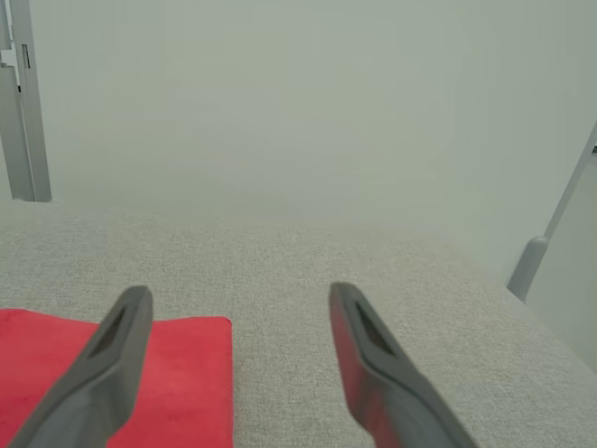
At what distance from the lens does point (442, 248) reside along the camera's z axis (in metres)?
0.541

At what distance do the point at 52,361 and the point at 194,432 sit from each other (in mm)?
93

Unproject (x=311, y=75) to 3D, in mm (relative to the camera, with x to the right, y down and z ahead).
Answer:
(17, -241, 763)

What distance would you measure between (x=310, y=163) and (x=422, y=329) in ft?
1.642

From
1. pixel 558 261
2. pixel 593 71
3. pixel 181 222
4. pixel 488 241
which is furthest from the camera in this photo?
pixel 558 261

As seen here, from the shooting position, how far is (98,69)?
0.696 m

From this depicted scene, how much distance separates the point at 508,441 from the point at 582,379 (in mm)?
122

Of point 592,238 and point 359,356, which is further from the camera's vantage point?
point 592,238

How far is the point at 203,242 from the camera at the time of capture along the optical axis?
433 millimetres

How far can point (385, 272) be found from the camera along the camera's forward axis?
17.72 inches

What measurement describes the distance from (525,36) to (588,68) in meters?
0.133

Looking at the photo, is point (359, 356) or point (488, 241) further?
point (488, 241)

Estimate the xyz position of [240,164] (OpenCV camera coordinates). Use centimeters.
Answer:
(-10.5, -10.5, 80.5)

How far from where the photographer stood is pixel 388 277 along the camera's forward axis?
440 millimetres

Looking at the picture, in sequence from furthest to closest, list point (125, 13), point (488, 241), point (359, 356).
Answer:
point (488, 241)
point (125, 13)
point (359, 356)

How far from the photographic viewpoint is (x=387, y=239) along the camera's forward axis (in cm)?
52.7

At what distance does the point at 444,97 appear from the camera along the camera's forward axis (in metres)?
0.818

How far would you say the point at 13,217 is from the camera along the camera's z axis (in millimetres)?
416

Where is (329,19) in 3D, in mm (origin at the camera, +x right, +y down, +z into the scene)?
(44, -315, 734)

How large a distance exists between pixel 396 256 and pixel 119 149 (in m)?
0.517

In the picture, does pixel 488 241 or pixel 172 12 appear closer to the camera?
pixel 172 12

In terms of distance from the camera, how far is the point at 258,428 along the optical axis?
248mm

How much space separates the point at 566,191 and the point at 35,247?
0.933m
